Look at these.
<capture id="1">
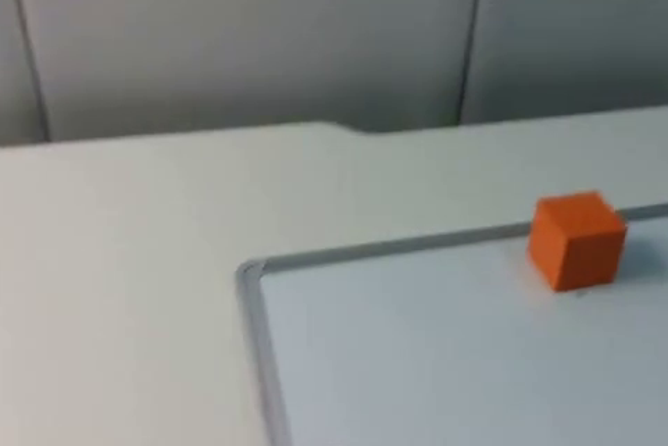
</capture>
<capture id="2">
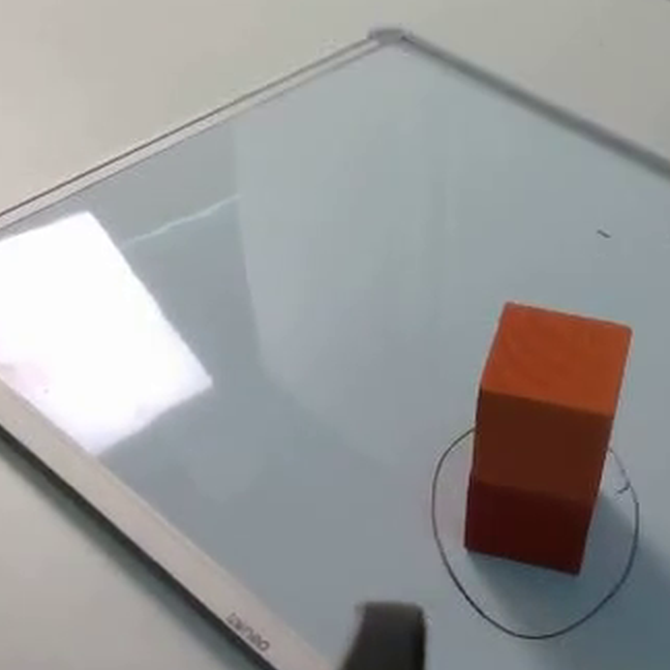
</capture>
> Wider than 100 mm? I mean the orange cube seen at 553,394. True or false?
False
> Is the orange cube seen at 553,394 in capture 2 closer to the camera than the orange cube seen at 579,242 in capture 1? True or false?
True
